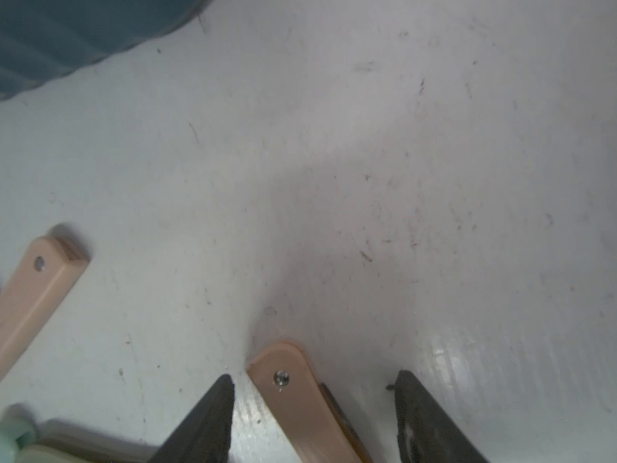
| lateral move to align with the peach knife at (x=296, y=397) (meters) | left: 0.003 |
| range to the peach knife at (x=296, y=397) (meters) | 0.092 |
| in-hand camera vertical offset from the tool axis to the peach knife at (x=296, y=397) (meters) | down: 0.001 |
